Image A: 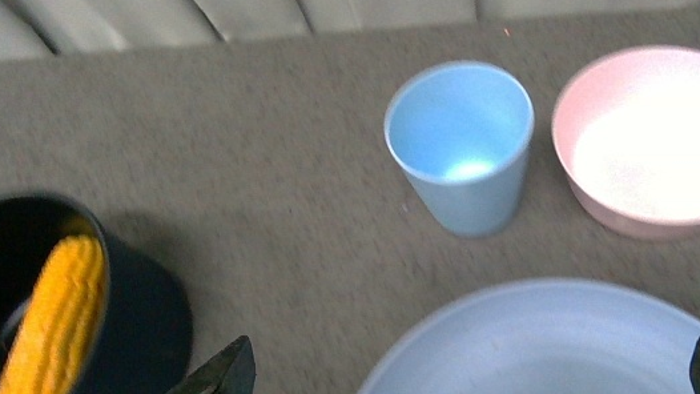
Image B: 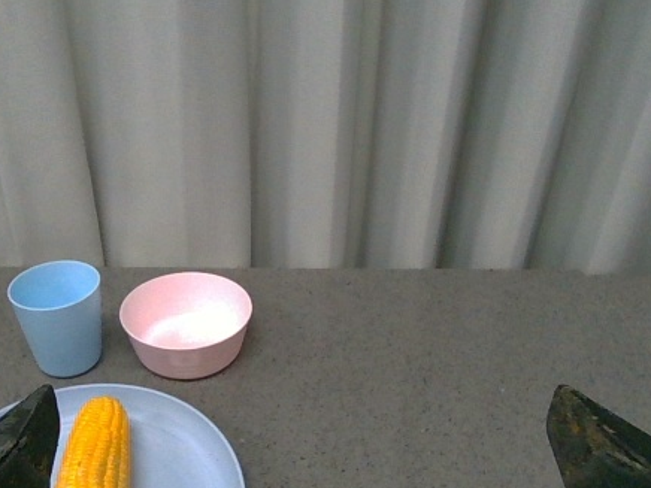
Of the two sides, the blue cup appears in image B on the left.
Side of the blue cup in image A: right.
